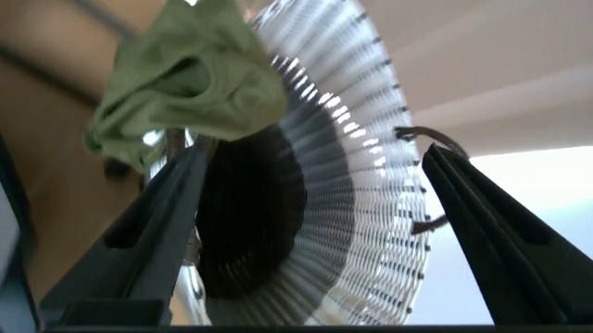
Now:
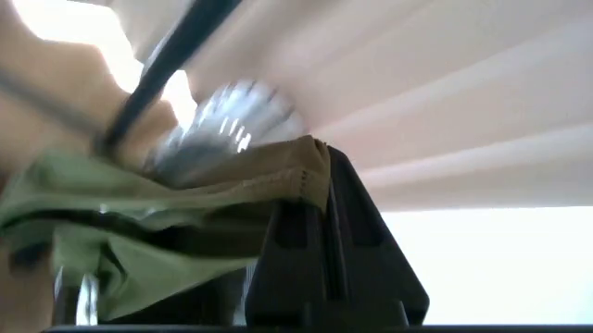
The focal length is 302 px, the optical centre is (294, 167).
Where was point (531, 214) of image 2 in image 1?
out of view
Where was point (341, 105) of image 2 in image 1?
[414, 27]
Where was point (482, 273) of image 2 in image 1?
[566, 213]
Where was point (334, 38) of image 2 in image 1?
out of view
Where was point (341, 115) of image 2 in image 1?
[413, 39]
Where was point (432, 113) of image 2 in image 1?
[522, 29]
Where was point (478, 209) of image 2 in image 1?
[568, 144]
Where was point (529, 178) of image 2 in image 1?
out of view
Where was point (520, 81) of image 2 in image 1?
out of view
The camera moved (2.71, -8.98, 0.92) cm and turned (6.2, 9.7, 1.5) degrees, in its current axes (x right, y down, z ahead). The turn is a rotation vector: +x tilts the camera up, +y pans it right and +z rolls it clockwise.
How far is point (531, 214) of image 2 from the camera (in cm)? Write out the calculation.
In image 1: out of view, so can't triangulate
Depth ≈ 64.3 cm
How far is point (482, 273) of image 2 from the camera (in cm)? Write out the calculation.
In image 1: (566, 213)
Lens distortion: small
Without the rotation = (566, 213) rotated by (-6.2, -9.7, -1.5) degrees = (490, 233)
Disparity in y = 233 − 273 = -40 px
Pixels from centre = 233 − 167 = 66 px
Depth = (focal length × move down − pixels from centre × move ahead) ÷ disparity = (302 × (-8.98) − 66 × 0.92) ÷ (-40) = (-2711.96 − 60.72) ÷ (-40) = -2772.68 ÷ (-40) = 69.3 cm
